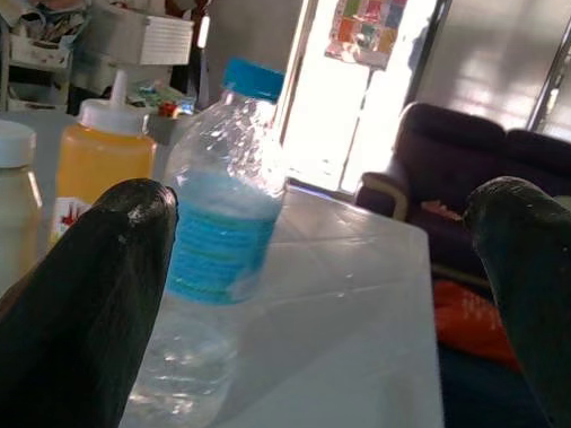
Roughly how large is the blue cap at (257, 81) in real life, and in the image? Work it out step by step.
Real span ≈ 3.0 cm
Endpoints: (225, 71), (281, 90)
Apparent span = √((281 − 225)² + (90 − 71)²) = 59 px
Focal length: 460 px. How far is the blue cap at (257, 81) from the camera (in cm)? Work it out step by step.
Distance from the camera = focal length × real span ÷ apparent span = 460 × 3.0 ÷ 59 = 23.4 cm
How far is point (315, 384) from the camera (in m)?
0.303
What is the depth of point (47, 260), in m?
0.064
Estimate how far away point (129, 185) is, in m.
0.088
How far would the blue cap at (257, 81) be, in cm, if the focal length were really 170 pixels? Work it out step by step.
Distance from the camera = focal length × real span ÷ apparent span = 170 × 3.0 ÷ 59 = 8.6 cm
